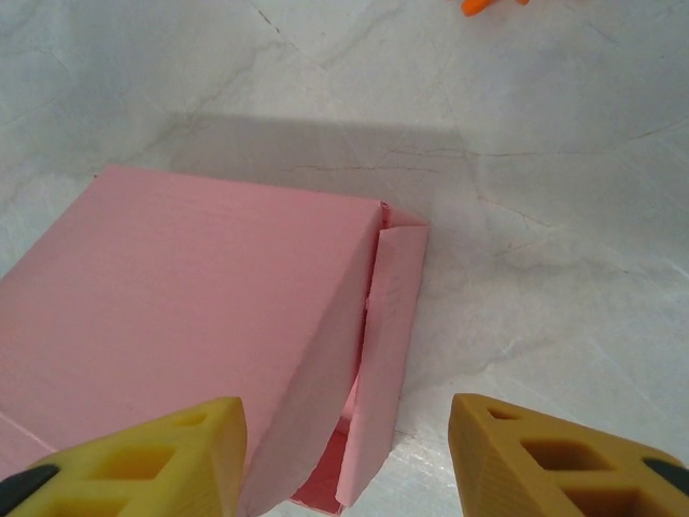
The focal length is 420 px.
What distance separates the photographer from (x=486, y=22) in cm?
15.3

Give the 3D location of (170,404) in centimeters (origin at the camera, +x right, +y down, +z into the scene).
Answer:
(-5.0, 4.3, 12.5)

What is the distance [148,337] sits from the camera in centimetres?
14.0

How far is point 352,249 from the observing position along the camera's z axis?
132 millimetres

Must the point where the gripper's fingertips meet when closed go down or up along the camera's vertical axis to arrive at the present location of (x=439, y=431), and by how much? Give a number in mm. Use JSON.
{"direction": "down", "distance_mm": 35}

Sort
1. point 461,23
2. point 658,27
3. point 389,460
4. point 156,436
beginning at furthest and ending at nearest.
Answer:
point 389,460 > point 461,23 > point 658,27 > point 156,436

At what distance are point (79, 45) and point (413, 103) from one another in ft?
0.755

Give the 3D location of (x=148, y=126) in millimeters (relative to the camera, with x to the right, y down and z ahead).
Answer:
(-110, -76, 241)

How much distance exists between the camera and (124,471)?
71mm

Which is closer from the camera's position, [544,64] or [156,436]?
[156,436]

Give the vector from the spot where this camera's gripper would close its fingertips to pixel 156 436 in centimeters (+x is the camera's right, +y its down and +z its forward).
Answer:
(-3.3, -0.4, -2.0)

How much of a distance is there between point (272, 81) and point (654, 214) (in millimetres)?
162

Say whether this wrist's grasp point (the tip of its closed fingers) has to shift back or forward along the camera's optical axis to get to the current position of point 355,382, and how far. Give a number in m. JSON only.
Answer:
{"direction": "forward", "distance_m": 0.058}

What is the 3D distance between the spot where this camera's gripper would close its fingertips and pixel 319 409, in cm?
4.3

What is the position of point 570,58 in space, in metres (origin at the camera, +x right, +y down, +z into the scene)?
(0.078, -0.068, 0.141)

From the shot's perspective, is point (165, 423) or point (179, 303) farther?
point (179, 303)

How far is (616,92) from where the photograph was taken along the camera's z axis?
13.6 centimetres

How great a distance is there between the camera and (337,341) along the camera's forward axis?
133mm

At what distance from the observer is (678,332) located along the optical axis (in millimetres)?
132

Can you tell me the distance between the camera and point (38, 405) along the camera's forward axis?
0.460 feet

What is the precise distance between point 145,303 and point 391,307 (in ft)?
0.282

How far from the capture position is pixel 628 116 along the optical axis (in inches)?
5.31

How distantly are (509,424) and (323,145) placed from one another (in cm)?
14.4

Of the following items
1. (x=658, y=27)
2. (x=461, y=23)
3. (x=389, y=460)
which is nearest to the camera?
(x=658, y=27)

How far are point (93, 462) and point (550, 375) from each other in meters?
0.143

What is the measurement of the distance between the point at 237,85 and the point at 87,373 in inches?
5.73
